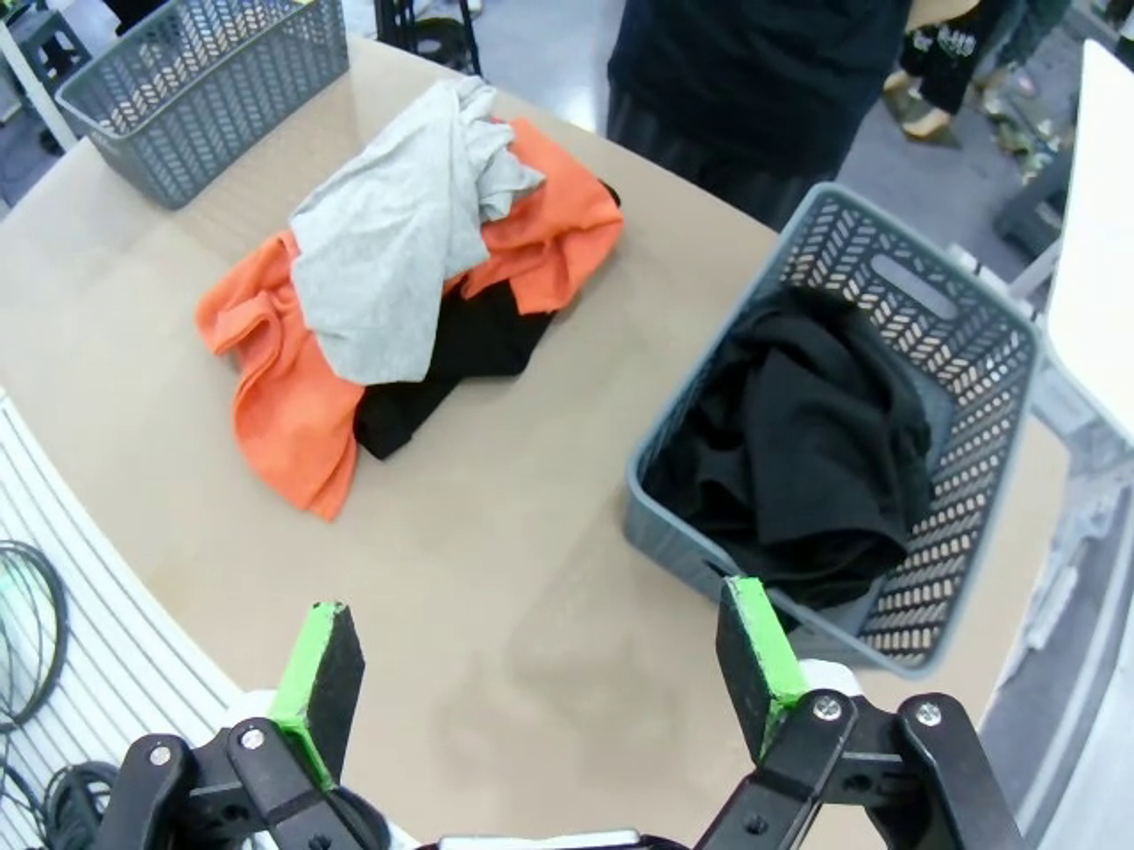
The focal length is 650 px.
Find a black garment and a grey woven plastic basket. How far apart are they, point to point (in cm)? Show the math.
Black garment: pixel (486, 340), depth ~ 48.6 cm
Grey woven plastic basket: pixel (206, 75), depth ~ 48.1 cm
Gap in the image plane ~ 39.6 cm
Depth gap = 48.6 - 48.1 = 0.5 cm
Total distance = sqrt(gap in the image plane**2 + depth gap**2) = sqrt(39.6**2 + 0.5**2) = 39.6 cm
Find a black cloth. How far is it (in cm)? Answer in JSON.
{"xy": [792, 461], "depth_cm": 32.0}
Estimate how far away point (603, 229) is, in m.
0.50
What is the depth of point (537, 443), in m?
0.49
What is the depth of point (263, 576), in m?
0.44
